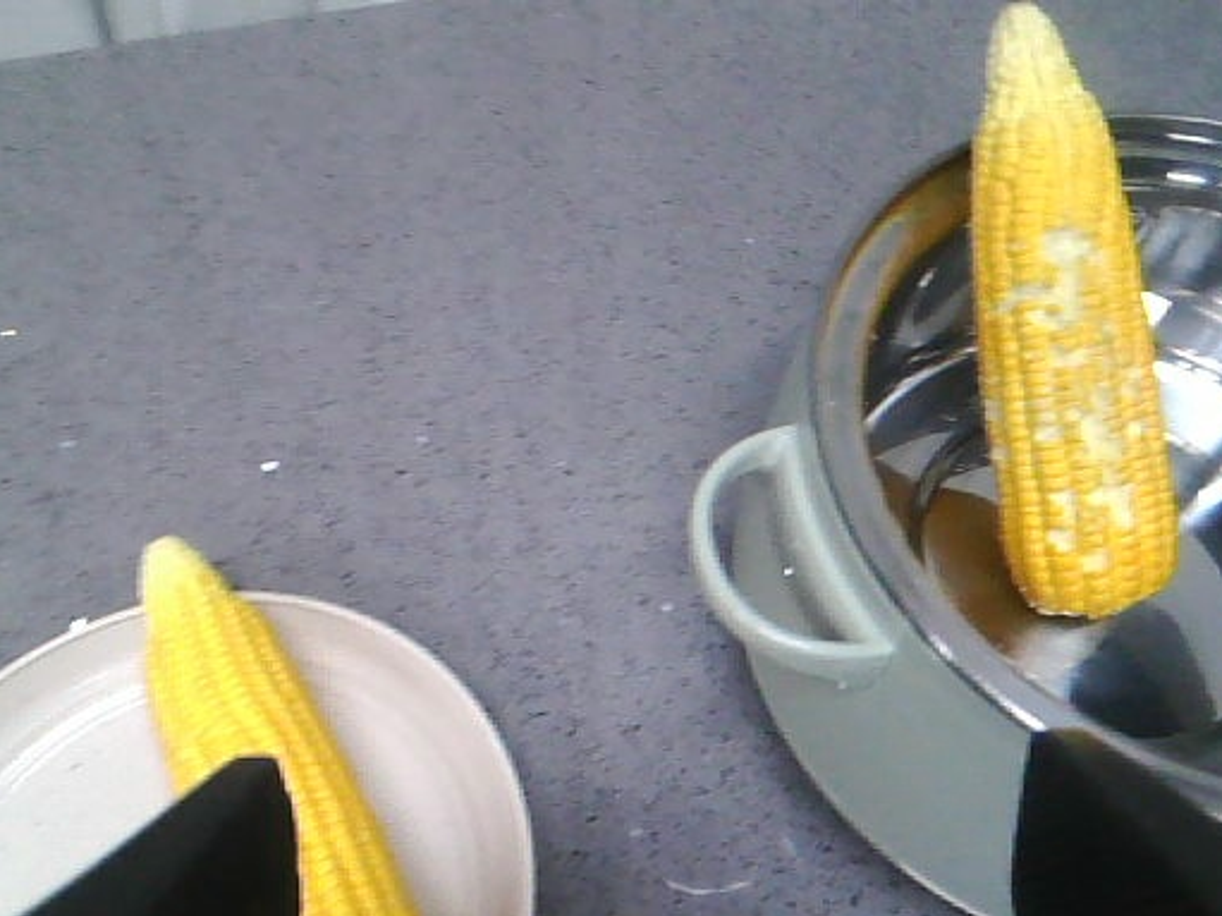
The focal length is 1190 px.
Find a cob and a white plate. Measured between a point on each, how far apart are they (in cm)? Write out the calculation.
Cob: pixel (1067, 340), depth ≈ 33.5 cm
White plate: pixel (41, 771), depth ≈ 37.2 cm
Gap across the image ≈ 33.2 cm
Depth gap = 37.2 - 33.5 = 3.7 cm
Total distance = sqrt(gap across the image^2 + depth gap^2) = sqrt(33.2^2 + 3.7^2) = 33.4 cm
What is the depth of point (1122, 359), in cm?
34.2
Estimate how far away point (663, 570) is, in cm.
44.0
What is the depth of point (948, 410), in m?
0.414
